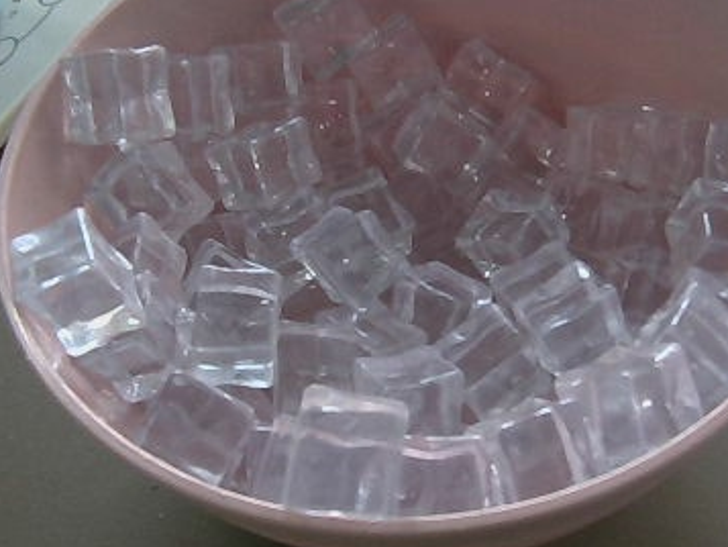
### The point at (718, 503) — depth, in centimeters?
26.4 centimeters

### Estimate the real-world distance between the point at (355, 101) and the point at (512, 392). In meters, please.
0.110 meters

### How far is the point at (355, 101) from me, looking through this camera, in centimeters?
29.8 centimeters

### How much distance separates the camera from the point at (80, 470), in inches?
11.6 inches

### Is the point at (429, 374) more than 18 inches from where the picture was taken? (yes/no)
no

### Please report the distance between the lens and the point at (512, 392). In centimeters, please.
24.1 centimeters

